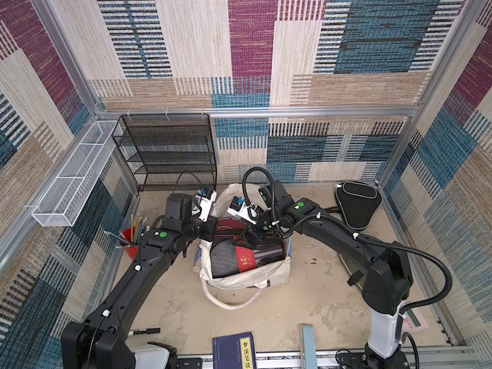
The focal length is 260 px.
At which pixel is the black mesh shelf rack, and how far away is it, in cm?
(157, 150), 111.5 cm
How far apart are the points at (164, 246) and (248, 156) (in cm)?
70.9
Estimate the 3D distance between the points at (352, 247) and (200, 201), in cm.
39.6
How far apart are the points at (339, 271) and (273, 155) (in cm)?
56.0
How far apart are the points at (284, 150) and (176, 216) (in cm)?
68.0
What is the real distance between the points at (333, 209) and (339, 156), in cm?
24.5
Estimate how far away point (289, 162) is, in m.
1.179
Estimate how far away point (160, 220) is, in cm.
61.7
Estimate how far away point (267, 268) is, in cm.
74.8
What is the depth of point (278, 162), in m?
1.180
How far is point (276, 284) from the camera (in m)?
0.881
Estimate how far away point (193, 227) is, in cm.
66.6
